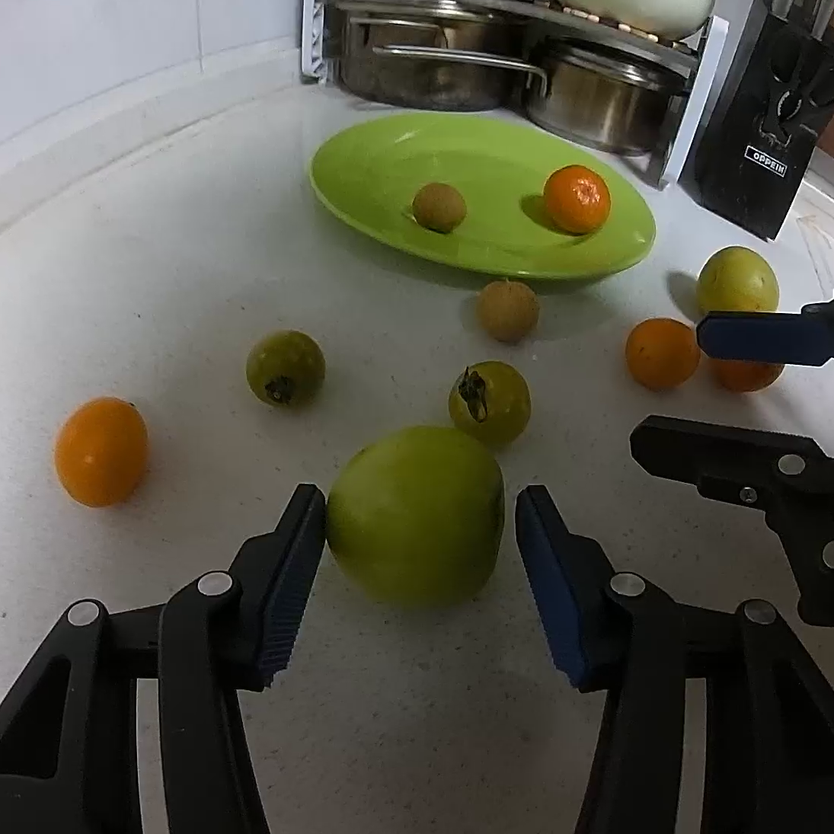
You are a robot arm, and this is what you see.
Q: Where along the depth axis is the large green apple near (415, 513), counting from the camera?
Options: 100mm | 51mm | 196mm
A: 100mm
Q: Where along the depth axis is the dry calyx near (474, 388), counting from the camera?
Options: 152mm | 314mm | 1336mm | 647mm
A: 152mm
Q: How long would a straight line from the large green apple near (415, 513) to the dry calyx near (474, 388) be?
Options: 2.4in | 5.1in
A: 2.4in
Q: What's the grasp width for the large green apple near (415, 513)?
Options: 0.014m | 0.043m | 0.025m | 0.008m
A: 0.043m
